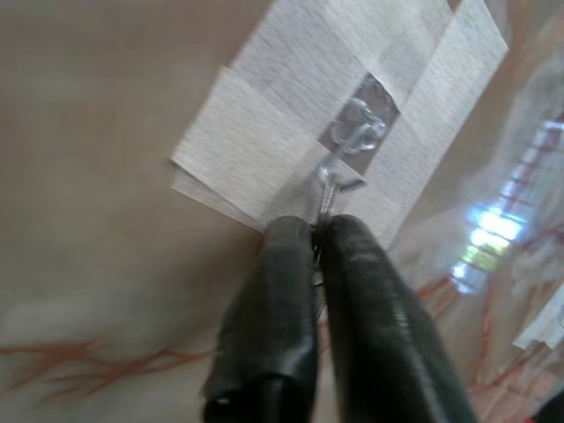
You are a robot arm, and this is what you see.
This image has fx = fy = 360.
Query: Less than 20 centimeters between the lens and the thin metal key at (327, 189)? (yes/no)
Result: yes
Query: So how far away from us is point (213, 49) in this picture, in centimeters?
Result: about 8.4 centimeters
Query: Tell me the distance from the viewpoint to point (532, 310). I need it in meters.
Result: about 0.264 meters
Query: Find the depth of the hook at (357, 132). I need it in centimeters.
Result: about 11.3 centimeters
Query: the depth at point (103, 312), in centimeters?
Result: about 9.4 centimeters
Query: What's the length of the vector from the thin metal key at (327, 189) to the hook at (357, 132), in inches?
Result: about 0.8 inches
